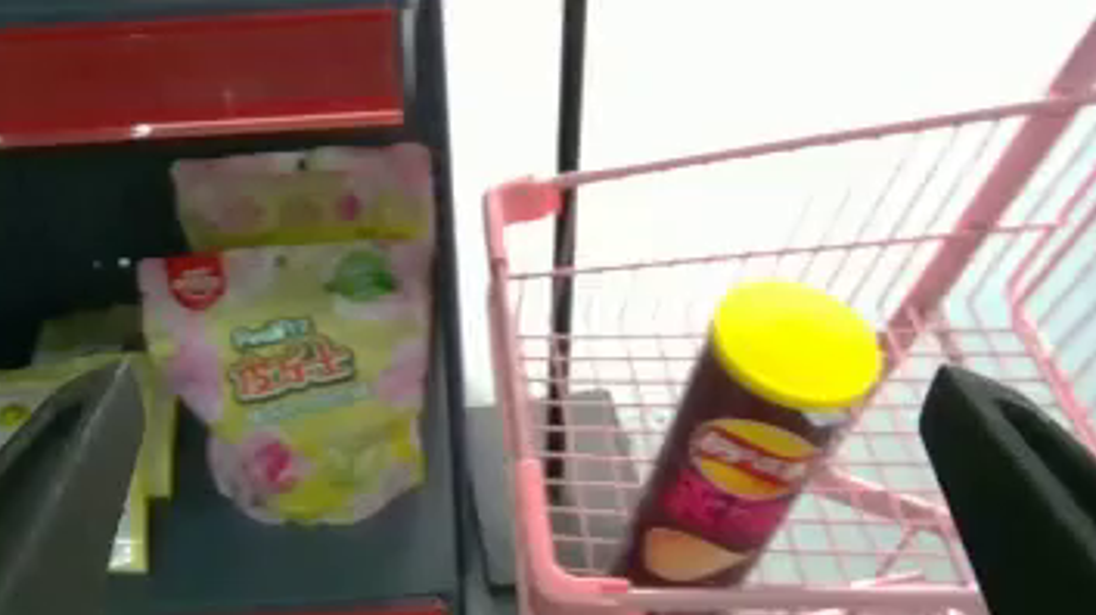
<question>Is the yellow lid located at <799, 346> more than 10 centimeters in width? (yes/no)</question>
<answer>no</answer>
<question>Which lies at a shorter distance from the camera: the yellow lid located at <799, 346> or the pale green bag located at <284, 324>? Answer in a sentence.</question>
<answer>Between the yellow lid located at <799, 346> and the pale green bag located at <284, 324>, the one closer to the camera is the yellow lid.</answer>
